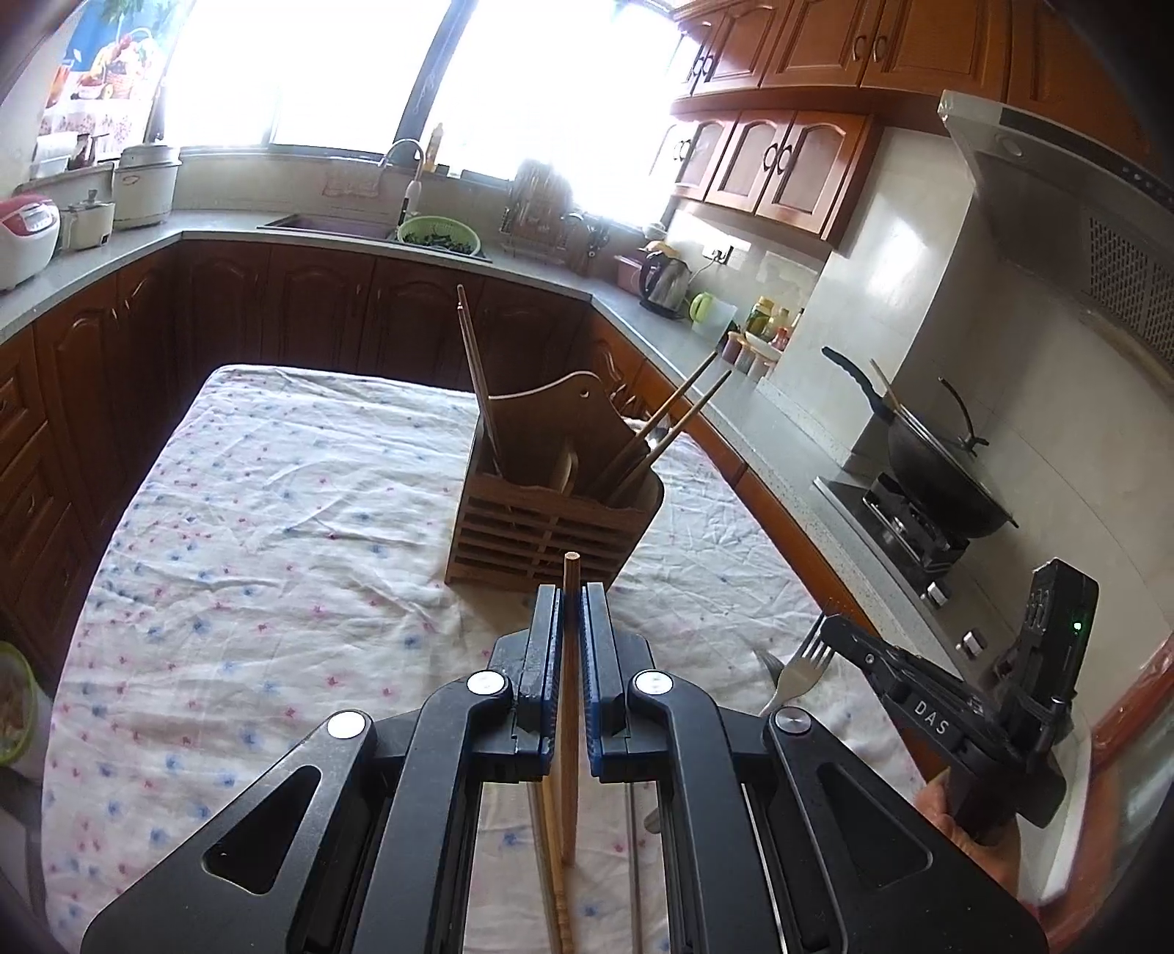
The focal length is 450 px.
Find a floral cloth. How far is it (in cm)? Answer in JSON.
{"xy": [266, 591], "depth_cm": 28.7}
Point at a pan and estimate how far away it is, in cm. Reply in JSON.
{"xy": [935, 468], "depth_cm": 55.0}
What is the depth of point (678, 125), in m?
1.458
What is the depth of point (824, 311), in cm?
94.4
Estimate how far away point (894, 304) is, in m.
0.751
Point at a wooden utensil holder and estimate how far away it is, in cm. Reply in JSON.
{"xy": [511, 534], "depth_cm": 34.4}
